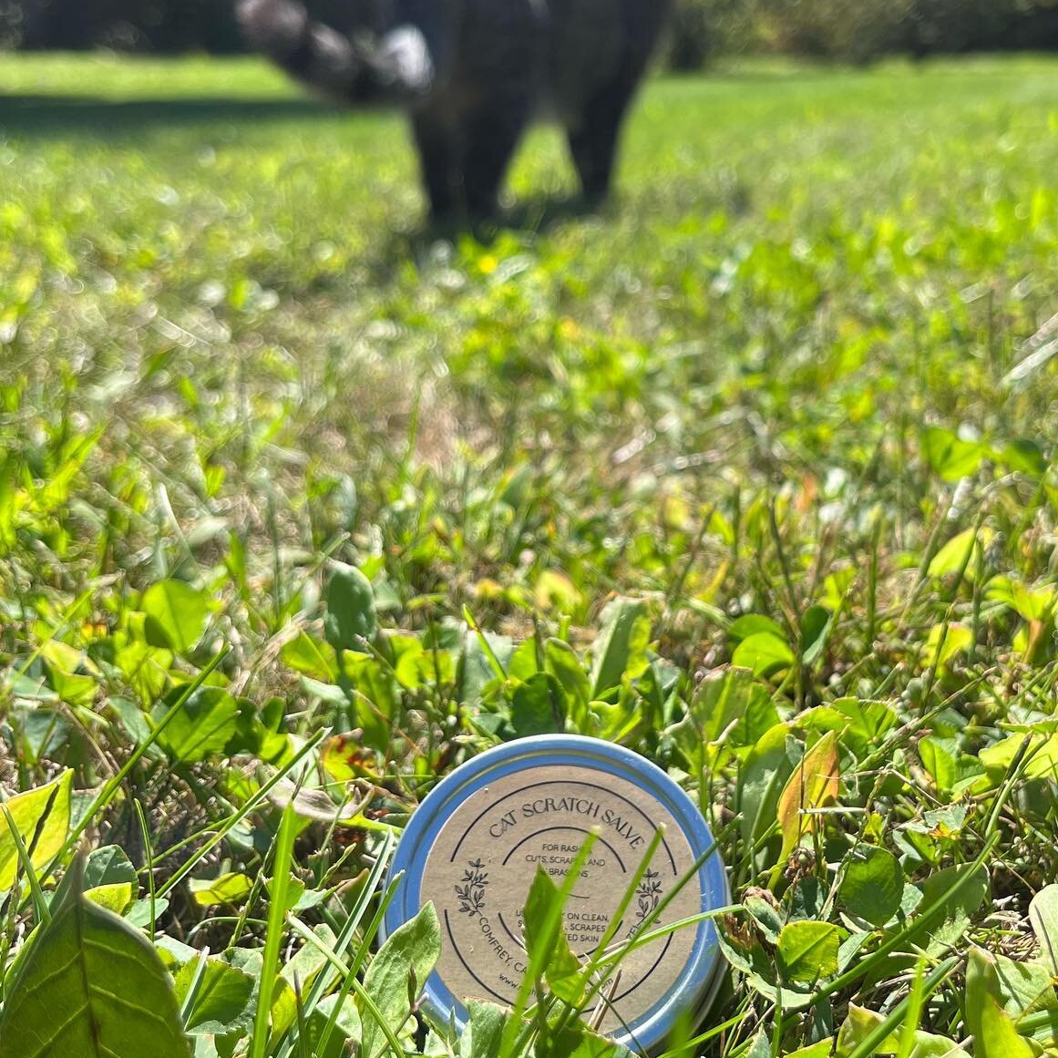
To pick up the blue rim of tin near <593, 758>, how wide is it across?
0.061 meters
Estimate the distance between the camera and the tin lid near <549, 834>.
Around 0.353 meters.
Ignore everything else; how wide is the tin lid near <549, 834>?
Something like 0.061 meters.
